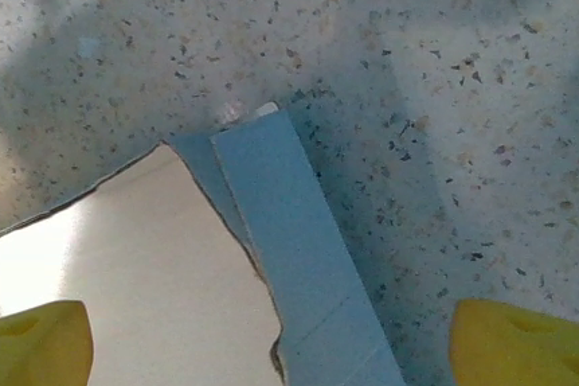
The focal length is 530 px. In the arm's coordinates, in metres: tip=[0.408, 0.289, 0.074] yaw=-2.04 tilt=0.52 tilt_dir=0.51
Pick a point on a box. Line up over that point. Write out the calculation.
Box: at (126, 301)
Where the gripper would land: (336, 246)
Gap right in the image ~ -0.088 m
Gap up in the image ~ -0.046 m
Image right, in the arm's axes = (cos(yaw), sin(yaw)) = (cos(-2.04), sin(-2.04)) = (-0.452, -0.892)
Image up, in the arm's axes = (-sin(yaw), cos(yaw)) = (0.892, -0.452)
Move = gap right * image right + gap up * image up = -0.088 * (-0.452, -0.892) + (-0.046) * (0.892, -0.452) = (-0.001, 0.099) m
New position = tip + move = (0.408, 0.289) + (-0.001, 0.099) = (0.407, 0.388) m
Distance to move = sqrt((-0.001)**2 + 0.099**2) = 0.099 m
Already lined up (within 0.02 m)? 0.099 >= 0.02, so no
